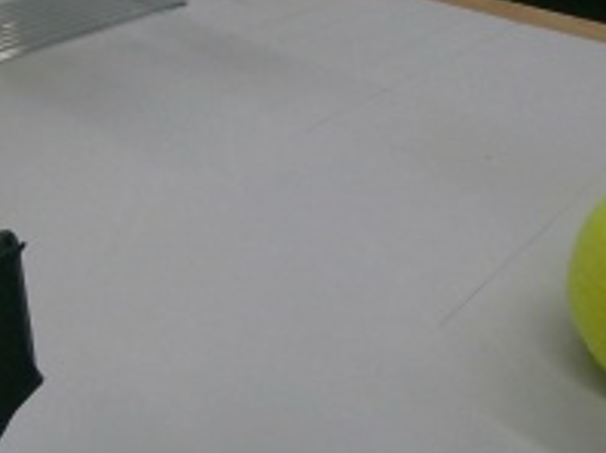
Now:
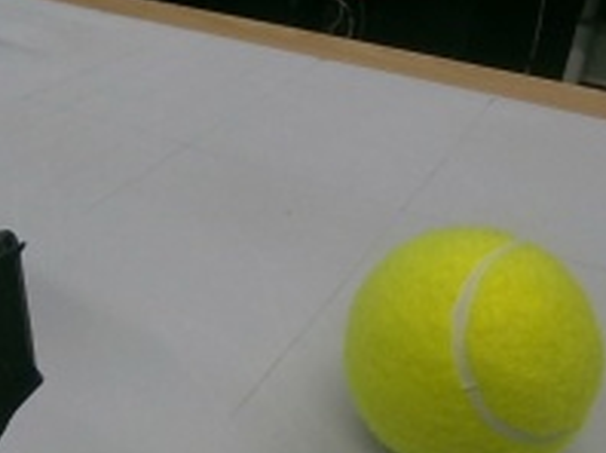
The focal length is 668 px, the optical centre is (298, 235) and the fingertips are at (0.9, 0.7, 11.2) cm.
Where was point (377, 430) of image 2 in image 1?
[598, 349]
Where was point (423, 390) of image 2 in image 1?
out of view
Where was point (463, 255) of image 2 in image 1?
out of view
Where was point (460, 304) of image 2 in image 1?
out of view
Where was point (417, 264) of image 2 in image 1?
out of view
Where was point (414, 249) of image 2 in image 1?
out of view
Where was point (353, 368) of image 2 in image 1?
[581, 286]
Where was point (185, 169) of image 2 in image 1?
[383, 111]
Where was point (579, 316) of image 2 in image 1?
out of view
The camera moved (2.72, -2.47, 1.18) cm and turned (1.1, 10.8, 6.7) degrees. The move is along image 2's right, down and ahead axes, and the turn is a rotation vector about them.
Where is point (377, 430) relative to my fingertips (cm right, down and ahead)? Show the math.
In image 1: (598, 349)
Lens distortion: small
Without the rotation = (598, 349) rotated by (-1.1, -10.8, -6.7) degrees = (469, 328)
Shift in y = 328 - 430 = -102 px
Pixels from centre = 328 - 235 = 93 px
Depth = (focal length · move down - pixels from centre · move ahead) / shift = (668 · (-2.47) - 93 · 1.18) / (-102) = (-1649.96 - 109.74) / (-102) = -1759.7 / (-102) = 17.3 cm
Right of the camera = (x - centre x) · depth / focal length = (377 - 298) · 17.3 / 668 = 2.0 cm
Down from the camera = (y - centre y) · depth / focal length = (430 - 235) · 17.3 / 668 = 5.1 cm
Offset = (right, down, depth) - fingertips = (2.0, 5.1, 17.3) - (0.9, 0.7, 11.2) = (1.1, 4.4, 6.1) cm
If I closed now, would that point be between the fingertips? no
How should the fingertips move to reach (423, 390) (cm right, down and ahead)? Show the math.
In image 1: out of view, so can't triangulate
Depth by eye ≈ 15.1 cm
Right of the camera = (x - centre x) · depth / focal length = (423 - 298) · 15.1 / 668 = 2.8 cm
Down from the camera = (y - centre y) · depth / focal length = (390 - 235) · 15.1 / 668 = 3.5 cm
Offset = (right, down, depth) - fingertips = (2.8, 3.5, 15.1) - (0.9, 0.7, 11.2) = (1.9, 2.8, 3.9) cm
If I closed now, would that point be between the fingertips? no
